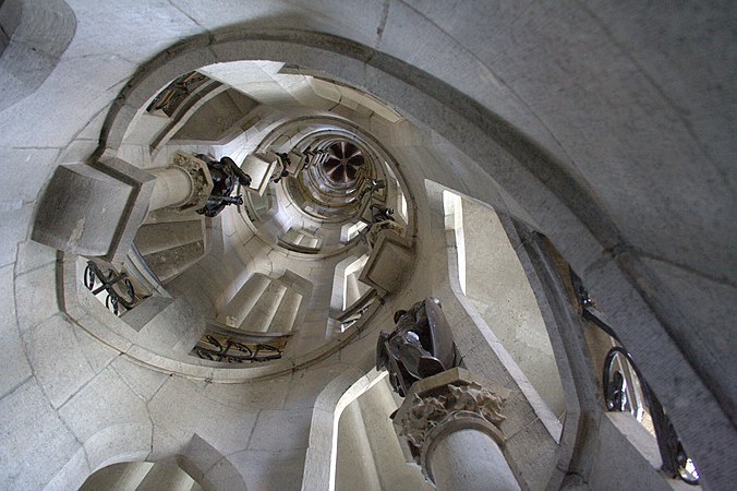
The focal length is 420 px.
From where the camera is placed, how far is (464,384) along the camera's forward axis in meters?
3.85

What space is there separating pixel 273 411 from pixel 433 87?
17.8 feet

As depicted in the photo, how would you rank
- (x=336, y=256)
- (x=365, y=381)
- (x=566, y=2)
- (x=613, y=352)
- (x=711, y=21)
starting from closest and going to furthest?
(x=711, y=21), (x=566, y=2), (x=613, y=352), (x=365, y=381), (x=336, y=256)

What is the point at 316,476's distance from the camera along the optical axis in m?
5.04

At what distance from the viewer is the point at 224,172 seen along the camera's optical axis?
29.2ft

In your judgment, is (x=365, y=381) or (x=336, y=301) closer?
(x=365, y=381)

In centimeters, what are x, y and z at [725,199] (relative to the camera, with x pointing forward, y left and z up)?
(103, -87, 11)

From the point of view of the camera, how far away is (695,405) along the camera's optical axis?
1.33 m

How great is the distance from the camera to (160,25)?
10.5ft

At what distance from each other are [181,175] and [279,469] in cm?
561

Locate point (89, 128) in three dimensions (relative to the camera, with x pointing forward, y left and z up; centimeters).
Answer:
(390, 256, 108)

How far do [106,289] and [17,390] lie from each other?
8.27ft

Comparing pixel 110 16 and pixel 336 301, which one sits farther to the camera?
pixel 336 301

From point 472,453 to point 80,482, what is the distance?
455cm

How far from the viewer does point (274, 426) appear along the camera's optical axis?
19.6ft

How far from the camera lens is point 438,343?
175 inches

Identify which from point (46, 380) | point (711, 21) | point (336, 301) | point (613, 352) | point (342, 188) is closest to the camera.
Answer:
point (711, 21)

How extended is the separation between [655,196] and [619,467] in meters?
1.97

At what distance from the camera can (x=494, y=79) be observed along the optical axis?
176cm

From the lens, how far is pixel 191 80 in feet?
24.9

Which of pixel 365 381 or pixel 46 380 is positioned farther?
pixel 365 381

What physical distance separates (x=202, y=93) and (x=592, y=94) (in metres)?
7.69

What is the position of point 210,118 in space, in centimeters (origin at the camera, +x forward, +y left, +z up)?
(1007, 374, 301)
